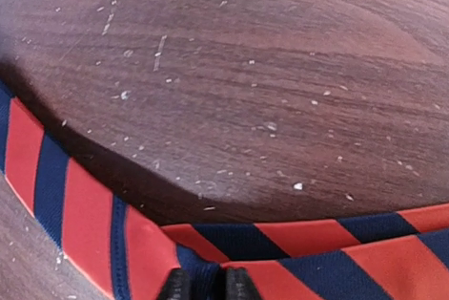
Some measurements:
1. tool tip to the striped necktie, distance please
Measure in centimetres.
4.4 centimetres
